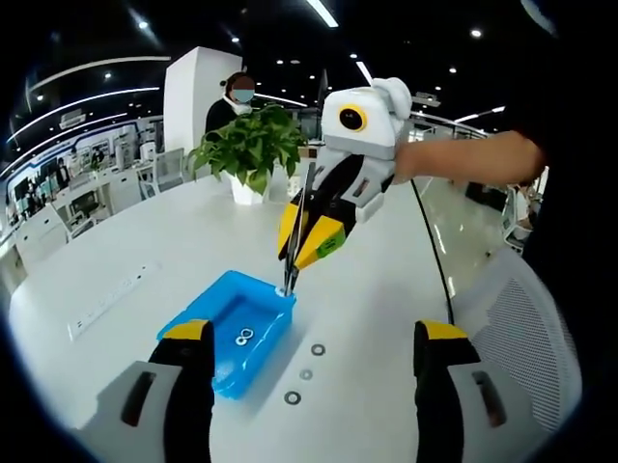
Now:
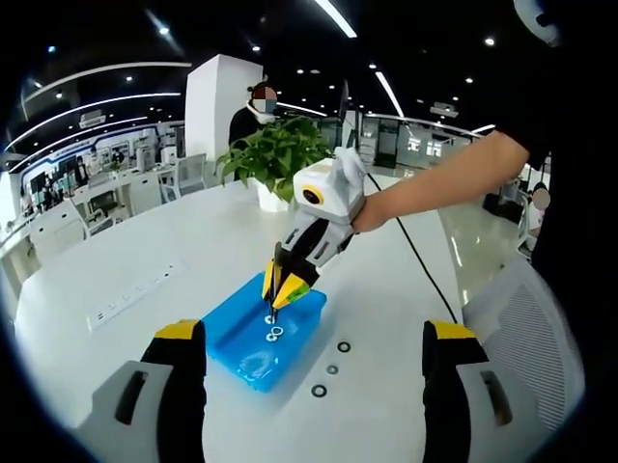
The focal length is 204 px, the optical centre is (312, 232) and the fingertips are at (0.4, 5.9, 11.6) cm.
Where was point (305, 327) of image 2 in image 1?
[273, 331]
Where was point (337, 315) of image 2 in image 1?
[311, 316]
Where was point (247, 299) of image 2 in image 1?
[217, 299]
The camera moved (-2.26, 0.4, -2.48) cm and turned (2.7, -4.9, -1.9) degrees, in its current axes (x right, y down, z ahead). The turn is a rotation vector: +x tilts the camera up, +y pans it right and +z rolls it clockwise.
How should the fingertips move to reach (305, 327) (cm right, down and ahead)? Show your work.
Same point in image 1: (273, 331)
Lens distortion: too large to triangulate
Estimated depth ≈ 24.5 cm
Right of the camera ≈ -1.0 cm
Down from the camera ≈ 12.4 cm
Offset = (right, down, depth) - fingertips = (-1.0, 12.4, 24.5) - (0.4, 5.9, 11.6) = (-1.4, 6.5, 12.9) cm
Between the fingers? no
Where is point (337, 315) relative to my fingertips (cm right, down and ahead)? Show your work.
Same point in image 1: (311, 316)
Lens distortion: too large to triangulate
Estimated depth ≈ 31.6 cm
Right of the camera ≈ 4.0 cm
Down from the camera ≈ 13.8 cm
Offset = (right, down, depth) - fingertips = (4.0, 13.8, 31.6) - (0.4, 5.9, 11.6) = (3.6, 7.9, 20.0) cm
Between the fingers? no
